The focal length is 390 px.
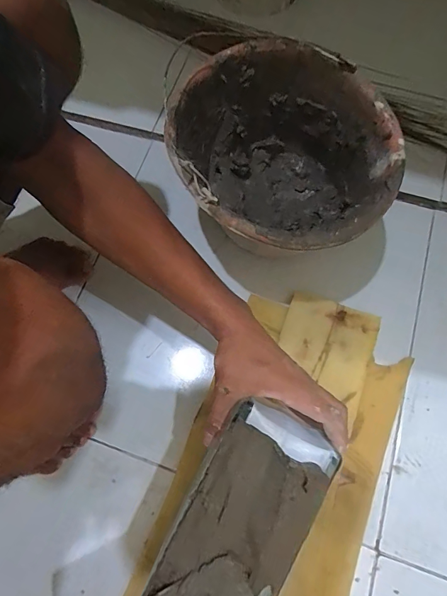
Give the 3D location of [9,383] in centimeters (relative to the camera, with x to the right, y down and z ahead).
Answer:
(-10.3, 4.1, 18.7)

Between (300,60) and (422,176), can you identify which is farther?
(422,176)

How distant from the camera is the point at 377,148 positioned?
1.546ft

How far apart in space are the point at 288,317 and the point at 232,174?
245 mm

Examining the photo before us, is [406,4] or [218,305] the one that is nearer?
[218,305]

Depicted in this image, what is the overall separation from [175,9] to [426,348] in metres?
0.759

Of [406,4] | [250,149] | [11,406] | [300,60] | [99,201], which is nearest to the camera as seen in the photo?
[11,406]

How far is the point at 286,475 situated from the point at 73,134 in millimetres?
354

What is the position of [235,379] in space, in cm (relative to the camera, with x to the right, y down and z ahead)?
(1.1, 7.4, 35.9)

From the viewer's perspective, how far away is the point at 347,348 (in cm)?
54.3

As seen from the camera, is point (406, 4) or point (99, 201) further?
point (406, 4)

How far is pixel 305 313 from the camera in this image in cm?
57.3

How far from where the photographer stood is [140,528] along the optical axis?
0.511 meters

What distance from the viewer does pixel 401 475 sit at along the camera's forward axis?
52.4cm

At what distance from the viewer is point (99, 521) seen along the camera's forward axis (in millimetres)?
519

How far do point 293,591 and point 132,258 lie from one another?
418 millimetres

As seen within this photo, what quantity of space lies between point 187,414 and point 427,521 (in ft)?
1.095

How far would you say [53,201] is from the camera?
1.242ft

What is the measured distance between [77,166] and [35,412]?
244 mm

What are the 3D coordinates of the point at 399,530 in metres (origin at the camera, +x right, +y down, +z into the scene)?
(0.222, 0.292, 0.506)

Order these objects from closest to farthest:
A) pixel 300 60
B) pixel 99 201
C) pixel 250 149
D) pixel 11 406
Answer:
pixel 11 406 → pixel 99 201 → pixel 300 60 → pixel 250 149

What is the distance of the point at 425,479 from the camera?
1.706 ft

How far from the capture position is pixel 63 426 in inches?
8.55
